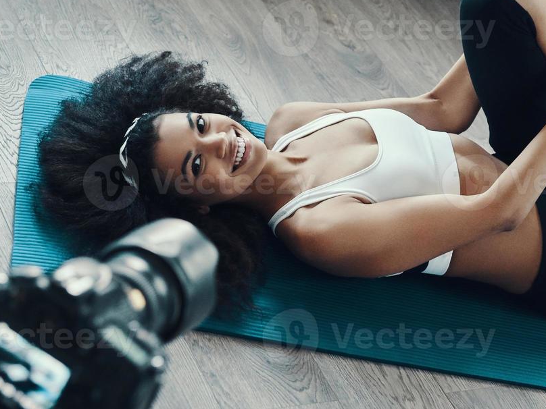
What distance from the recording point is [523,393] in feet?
5.18

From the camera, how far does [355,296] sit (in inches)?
66.3

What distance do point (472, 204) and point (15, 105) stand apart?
3.28ft

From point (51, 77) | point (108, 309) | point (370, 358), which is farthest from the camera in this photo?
point (51, 77)

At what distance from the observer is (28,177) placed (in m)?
1.76

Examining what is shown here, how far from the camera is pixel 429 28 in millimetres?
2576

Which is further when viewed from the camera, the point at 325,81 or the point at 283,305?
the point at 325,81

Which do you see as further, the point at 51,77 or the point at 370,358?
the point at 51,77

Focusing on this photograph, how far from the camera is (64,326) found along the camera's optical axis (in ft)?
2.23

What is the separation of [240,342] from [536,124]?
26.2 inches

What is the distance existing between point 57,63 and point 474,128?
3.28ft

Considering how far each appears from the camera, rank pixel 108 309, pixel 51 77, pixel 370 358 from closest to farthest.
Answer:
pixel 108 309 → pixel 370 358 → pixel 51 77

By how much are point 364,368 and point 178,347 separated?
0.32 meters

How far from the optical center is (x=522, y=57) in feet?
5.16

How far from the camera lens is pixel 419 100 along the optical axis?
5.99 ft

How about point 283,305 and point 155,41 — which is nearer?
point 283,305

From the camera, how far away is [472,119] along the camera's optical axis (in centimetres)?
185

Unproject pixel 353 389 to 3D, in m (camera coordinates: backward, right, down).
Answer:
(-1.53, 0.14, 0.31)

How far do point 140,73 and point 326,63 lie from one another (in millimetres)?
681

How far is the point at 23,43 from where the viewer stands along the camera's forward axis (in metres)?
2.13

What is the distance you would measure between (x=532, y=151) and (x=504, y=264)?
9.1 inches

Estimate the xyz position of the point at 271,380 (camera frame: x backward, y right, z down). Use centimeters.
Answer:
(-151, 0, 29)

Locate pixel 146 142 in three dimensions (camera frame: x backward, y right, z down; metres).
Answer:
(-1.55, -0.21, -0.10)
